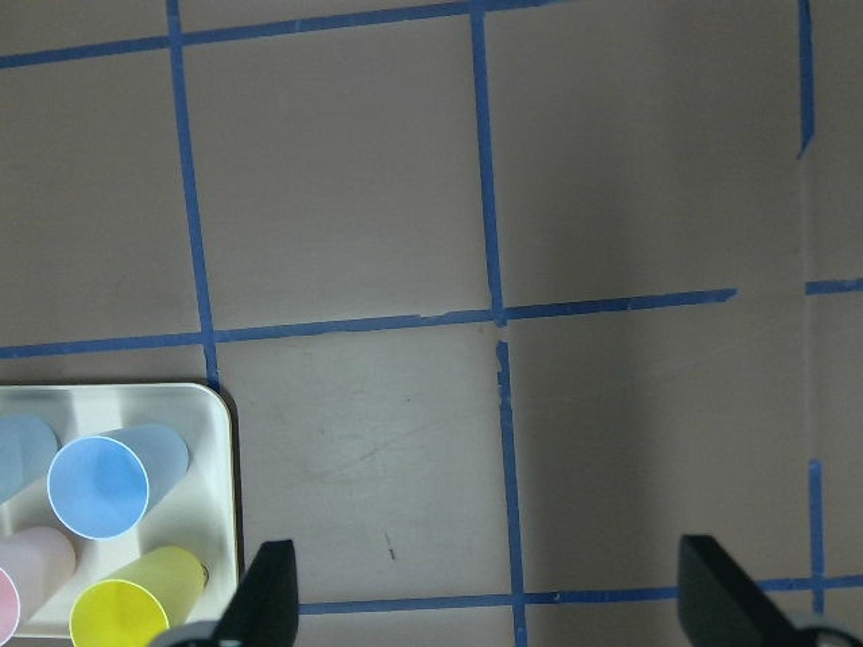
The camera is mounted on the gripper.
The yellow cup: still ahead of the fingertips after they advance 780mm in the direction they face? no
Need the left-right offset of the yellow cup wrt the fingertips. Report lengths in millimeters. 246 to the left
